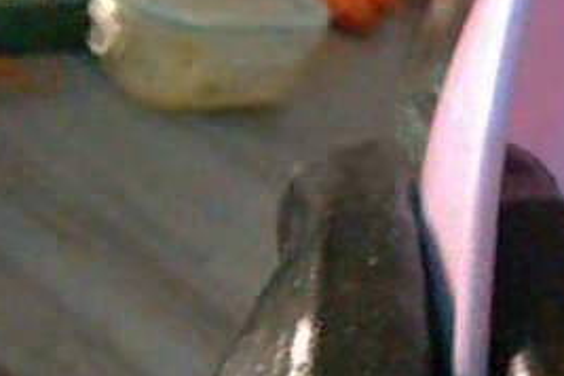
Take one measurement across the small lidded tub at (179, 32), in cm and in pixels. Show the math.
Actual span ≈ 9.0 cm
Opposite edges: (89, 32), (326, 32)
Span in pixels = 326 - 89 = 237 px
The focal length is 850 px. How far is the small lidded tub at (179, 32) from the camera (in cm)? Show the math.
Distance = focal length · actual span / span in pixels = 850 · 9.0 / 237 = 32.3 cm
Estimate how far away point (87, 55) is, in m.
0.337
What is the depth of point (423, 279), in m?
0.068
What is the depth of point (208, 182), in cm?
29.5
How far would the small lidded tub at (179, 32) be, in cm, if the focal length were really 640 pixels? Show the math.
Distance = focal length · actual span / span in pixels = 640 · 9.0 / 237 = 24.3 cm
